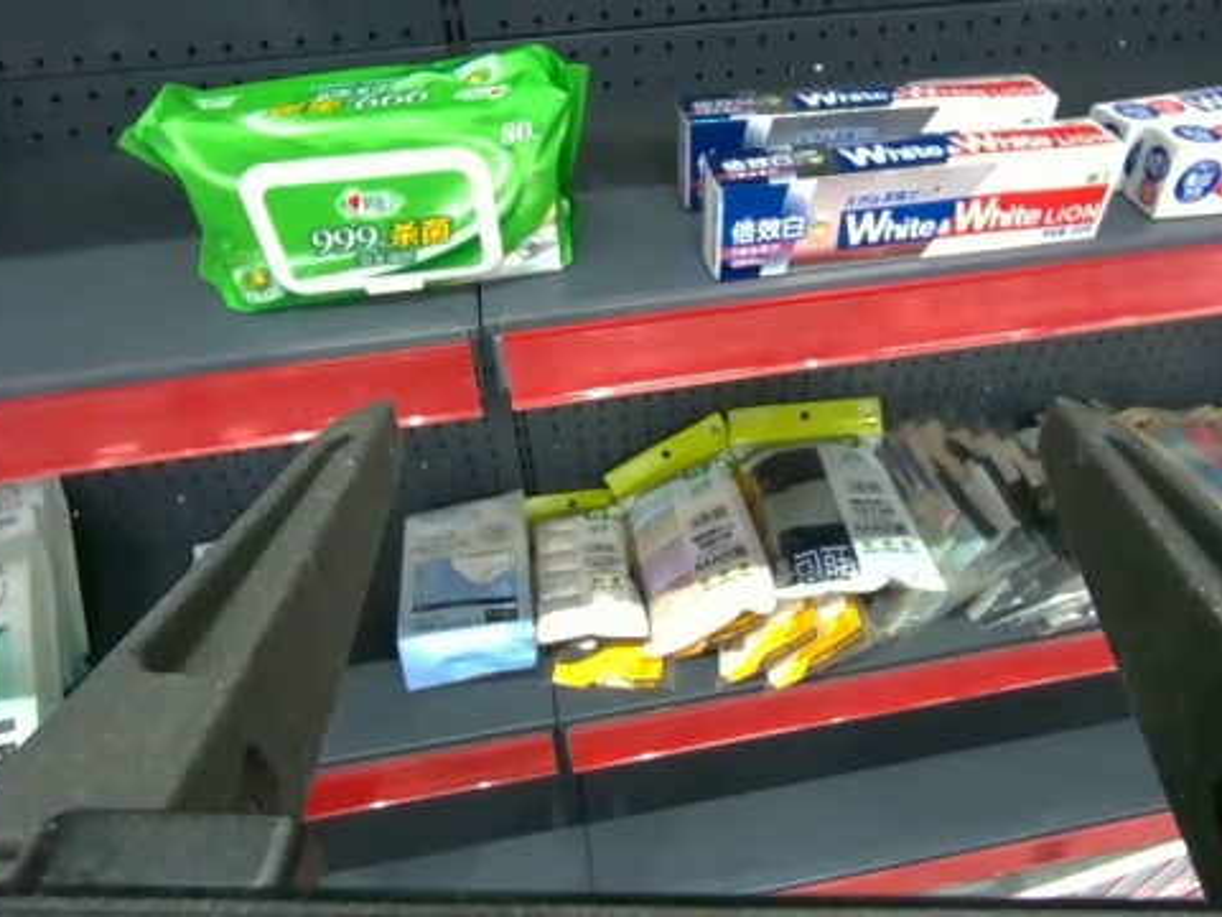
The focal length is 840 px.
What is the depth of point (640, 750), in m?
0.704
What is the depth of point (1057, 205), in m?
0.443
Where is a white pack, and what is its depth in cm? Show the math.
Location: (589, 602)
Edge pixels: (535, 571), (626, 563)
Apparent span = √((626 - 535)² + (571 - 563)²) = 91 px
Actual span ≈ 8.2 cm
Depth = focal length × actual span / apparent span = 840 × 8.2 / 91 = 75.7 cm
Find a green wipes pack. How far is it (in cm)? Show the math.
Location: (375, 177)
Edge pixels: (193, 200), (572, 159)
Apparent span = √((572 - 193)² + (200 - 159)²) = 381 px
Actual span ≈ 17.7 cm
Depth = focal length × actual span / apparent span = 840 × 17.7 / 381 = 39.0 cm
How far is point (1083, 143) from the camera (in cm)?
42.8
